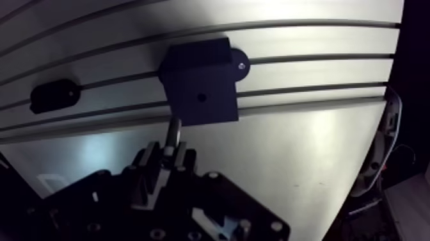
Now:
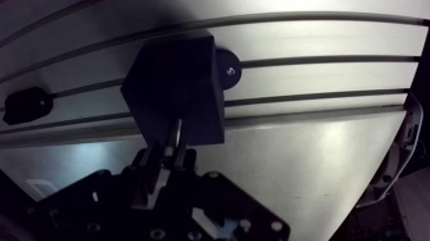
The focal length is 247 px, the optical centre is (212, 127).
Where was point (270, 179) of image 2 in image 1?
[271, 166]
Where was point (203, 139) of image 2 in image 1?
[222, 117]
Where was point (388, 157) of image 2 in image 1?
[374, 145]
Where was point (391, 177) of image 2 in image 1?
[379, 164]
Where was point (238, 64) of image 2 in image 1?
[247, 60]
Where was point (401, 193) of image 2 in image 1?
[393, 201]
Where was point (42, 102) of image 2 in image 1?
[71, 93]
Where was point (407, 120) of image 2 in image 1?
[388, 110]
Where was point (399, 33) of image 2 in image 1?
[375, 34]
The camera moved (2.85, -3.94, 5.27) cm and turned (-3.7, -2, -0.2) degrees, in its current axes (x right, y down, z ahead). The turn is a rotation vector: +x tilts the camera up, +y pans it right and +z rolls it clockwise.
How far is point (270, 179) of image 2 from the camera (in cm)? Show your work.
In image 1: (271, 166)
Lens distortion: small
Corrected for the turn = (271, 166) rotated by (3.7, 2, 0.2) degrees = (280, 150)
Disparity in y = 150 - 179 = -29 px
Pixels from centre = 150 - 127 = 23 px
Depth = (focal length · move down - pixels from centre · move ahead) / disparity = (247 · (-3.94) - 23 · 5.27) / (-29) = (-973.18 - 121.21) / (-29) = -1094.39 / (-29) = 37.7 cm
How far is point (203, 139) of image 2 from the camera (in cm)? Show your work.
In image 1: (222, 117)
Lens distortion: small
Corrected for the turn = (222, 117) rotated by (3.7, 2, 0.2) degrees = (231, 101)
Disparity in y = 101 - 139 = -38 px
Pixels from centre = 101 - 127 = -26 px
Depth = (focal length · move down - pixels from centre · move ahead) / disparity = (247 · (-3.94) - (-26) · 5.27) / (-38) = (-973.18 - (-137.02)) / (-38) = -836.16 / (-38) = 22.0 cm
